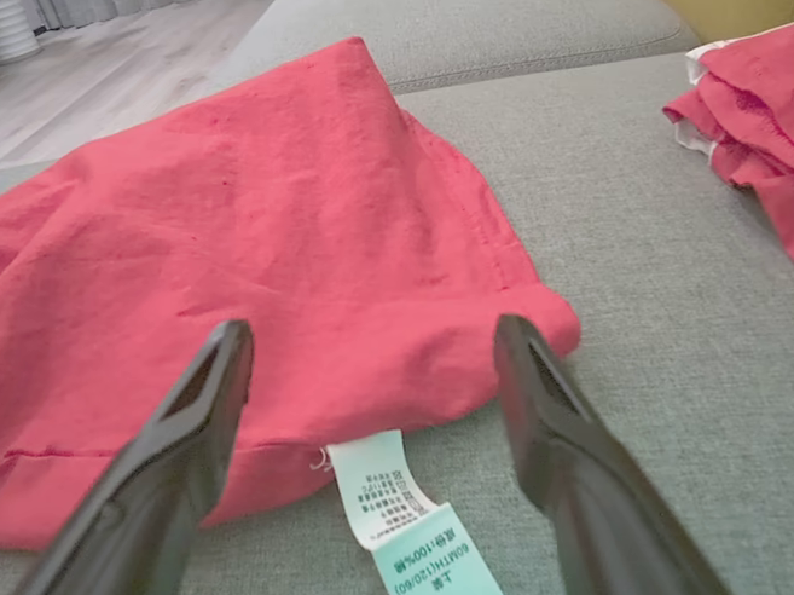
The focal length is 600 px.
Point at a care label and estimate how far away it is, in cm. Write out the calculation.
Location: (441, 587)
Edge pixels: (377, 567), (460, 521)
Size in pixels = √((460 - 377)² + (567 - 521)²) = 95 px
True size ≈ 2.4 cm
Depth = focal length · true size / size in pixels = 600 · 2.4 / 95 = 15.2 cm
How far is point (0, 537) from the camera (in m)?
0.177
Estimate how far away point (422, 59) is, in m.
0.616
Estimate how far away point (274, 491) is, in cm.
16.5
